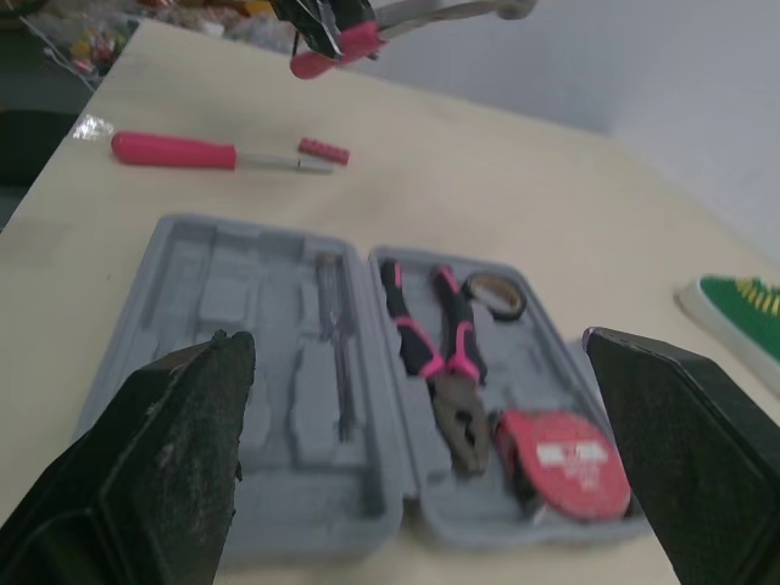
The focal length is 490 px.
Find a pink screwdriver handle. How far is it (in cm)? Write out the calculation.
Position in the image: (134, 146)
Endpoints: (172, 166), (175, 137)
Size in pixels = sqrt((175 - 172)^2 + (166 - 137)^2) = 29 px
Physical size ≈ 2.2 cm
Depth = focal length * physical size / size in pixels = 490 * 2.2 / 29 = 37.2 cm
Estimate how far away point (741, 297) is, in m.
0.441
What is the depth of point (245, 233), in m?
0.295
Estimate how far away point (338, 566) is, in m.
0.175
